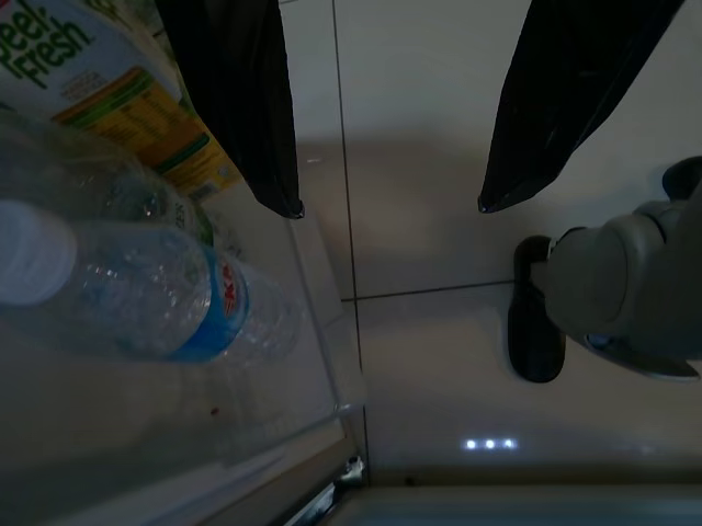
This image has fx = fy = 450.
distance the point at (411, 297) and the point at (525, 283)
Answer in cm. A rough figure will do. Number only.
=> 15
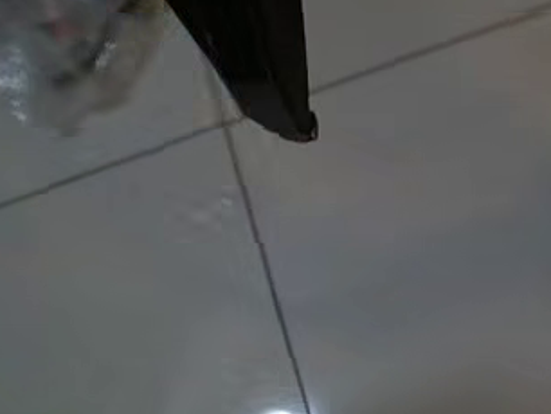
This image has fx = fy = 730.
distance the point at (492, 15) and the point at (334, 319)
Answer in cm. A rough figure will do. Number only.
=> 27
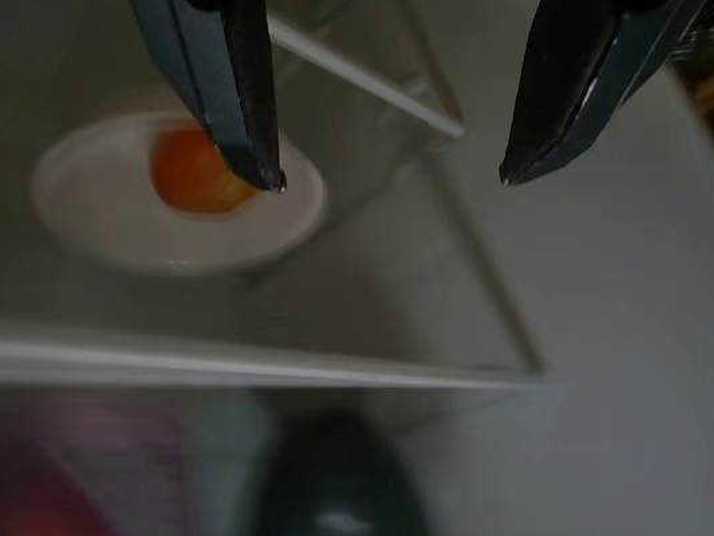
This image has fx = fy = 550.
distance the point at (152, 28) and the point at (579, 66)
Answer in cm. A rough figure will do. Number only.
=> 6
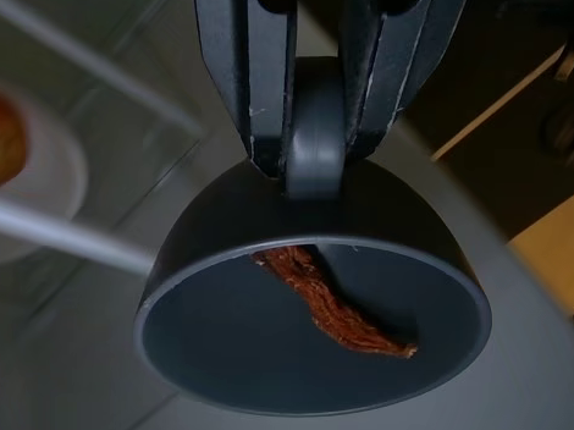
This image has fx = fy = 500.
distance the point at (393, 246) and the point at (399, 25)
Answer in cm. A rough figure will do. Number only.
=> 4
